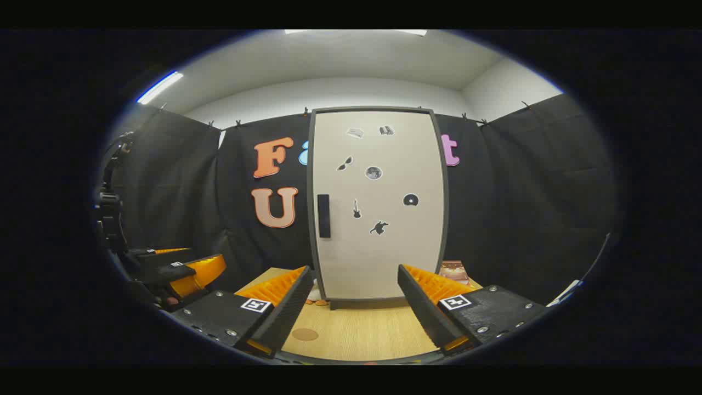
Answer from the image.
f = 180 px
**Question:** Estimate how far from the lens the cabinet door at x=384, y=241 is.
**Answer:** 48 cm

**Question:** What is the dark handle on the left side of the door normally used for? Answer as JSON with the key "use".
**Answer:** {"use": "pulling the door open or closed"}

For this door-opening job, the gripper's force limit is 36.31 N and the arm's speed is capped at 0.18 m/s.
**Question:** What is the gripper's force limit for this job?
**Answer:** The gripper's force limit is 36.31 N.

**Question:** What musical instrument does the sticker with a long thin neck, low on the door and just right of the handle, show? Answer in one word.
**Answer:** Guitar

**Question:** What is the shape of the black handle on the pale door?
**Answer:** A tall, narrow rectangle

